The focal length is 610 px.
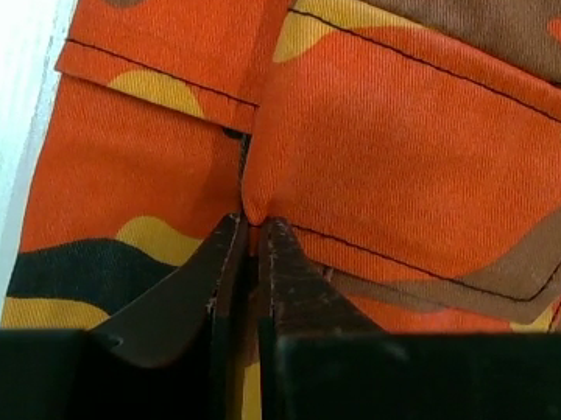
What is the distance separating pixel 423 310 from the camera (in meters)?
0.156

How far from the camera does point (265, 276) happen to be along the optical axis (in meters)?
0.106

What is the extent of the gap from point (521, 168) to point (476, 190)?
12 mm

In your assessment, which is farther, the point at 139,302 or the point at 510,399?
the point at 139,302

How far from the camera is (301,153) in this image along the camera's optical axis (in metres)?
0.139

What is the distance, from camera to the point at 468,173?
0.144 meters

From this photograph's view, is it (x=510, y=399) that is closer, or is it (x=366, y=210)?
(x=510, y=399)

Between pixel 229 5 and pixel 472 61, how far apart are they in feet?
0.189

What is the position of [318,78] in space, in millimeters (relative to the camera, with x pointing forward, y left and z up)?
(134, -8, 29)

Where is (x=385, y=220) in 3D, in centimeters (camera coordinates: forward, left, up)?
(14.5, -2.5, -0.2)

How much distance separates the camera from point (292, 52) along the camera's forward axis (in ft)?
0.439

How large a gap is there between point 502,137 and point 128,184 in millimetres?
89

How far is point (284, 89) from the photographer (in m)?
0.136

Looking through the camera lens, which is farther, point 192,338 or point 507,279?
point 507,279

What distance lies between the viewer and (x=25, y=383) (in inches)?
1.29

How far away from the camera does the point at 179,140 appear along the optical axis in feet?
0.475

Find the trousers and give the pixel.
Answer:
[444, 123]

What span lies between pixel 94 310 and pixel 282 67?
7.2 centimetres
